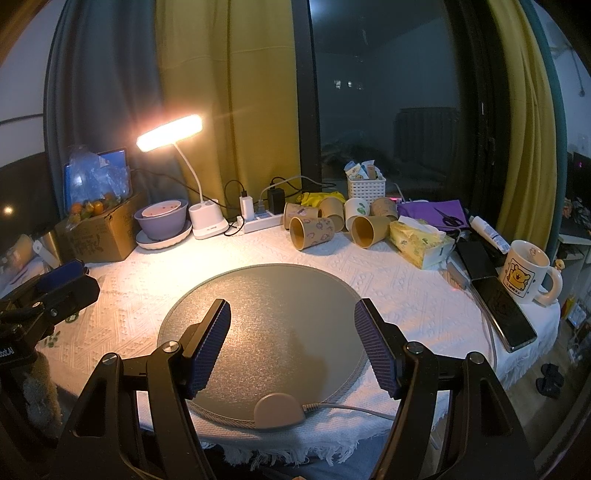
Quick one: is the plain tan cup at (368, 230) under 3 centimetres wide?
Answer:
No
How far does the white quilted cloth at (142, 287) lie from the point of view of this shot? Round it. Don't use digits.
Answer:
Thirty-nine centimetres
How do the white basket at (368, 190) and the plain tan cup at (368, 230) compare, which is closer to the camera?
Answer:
The plain tan cup
